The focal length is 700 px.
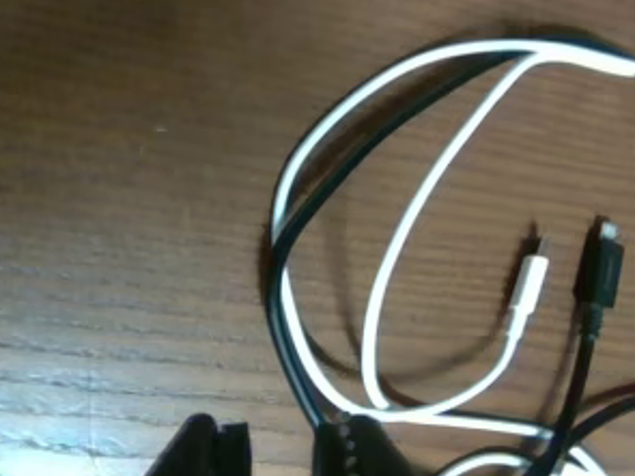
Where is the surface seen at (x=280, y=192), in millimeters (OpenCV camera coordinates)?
(-10, -12, 185)

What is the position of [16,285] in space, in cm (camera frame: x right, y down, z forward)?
(-7.2, 1.1, 16.3)

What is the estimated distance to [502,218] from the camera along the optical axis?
21.5 centimetres

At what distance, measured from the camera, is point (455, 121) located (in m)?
0.205

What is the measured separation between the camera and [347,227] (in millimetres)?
195

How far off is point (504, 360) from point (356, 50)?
101mm

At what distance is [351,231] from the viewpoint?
0.196m

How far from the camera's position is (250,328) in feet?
0.615

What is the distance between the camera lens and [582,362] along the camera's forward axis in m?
0.227

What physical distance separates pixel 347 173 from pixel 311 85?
0.026 m

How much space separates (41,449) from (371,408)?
8.8cm

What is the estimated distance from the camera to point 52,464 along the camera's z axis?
171mm

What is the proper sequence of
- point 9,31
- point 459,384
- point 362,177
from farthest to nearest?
point 459,384 > point 362,177 > point 9,31

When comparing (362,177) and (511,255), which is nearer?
(362,177)

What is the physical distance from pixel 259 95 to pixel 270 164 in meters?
0.018

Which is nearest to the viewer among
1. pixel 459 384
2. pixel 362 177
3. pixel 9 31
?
pixel 9 31

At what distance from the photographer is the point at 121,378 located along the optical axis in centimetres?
17.5

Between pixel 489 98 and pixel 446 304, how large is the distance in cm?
6.2

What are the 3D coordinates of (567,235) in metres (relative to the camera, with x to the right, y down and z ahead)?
(0.079, -0.001, 0.226)

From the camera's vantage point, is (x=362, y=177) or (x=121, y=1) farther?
(x=362, y=177)

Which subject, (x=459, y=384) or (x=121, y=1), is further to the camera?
(x=459, y=384)

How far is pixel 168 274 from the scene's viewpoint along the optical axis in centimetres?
17.7

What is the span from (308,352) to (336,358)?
12 millimetres
